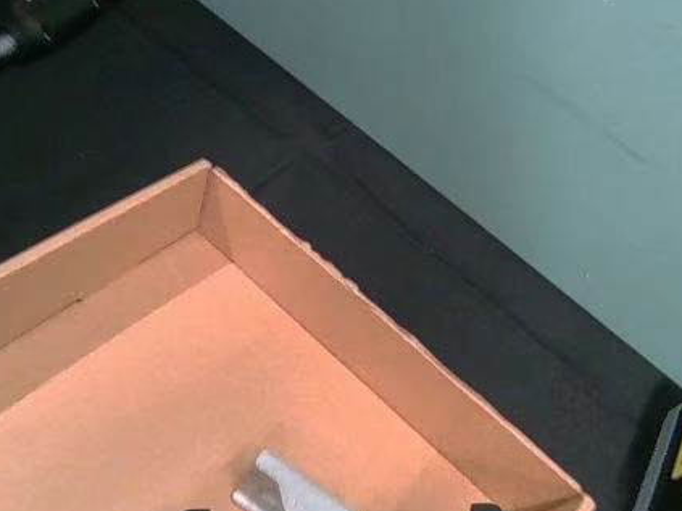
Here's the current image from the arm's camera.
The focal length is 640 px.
[INFO] the surface at [615, 45] depth estimate: 21 in
[INFO] the surface at [297, 424] camera depth: 10 in
[INFO] the surface at [149, 63] distance from lens: 14 in
[INFO] the surface at [376, 437] or the surface at [123, 160] in front: The surface at [376, 437]
[INFO] the surface at [605, 410] camera distance: 12 in
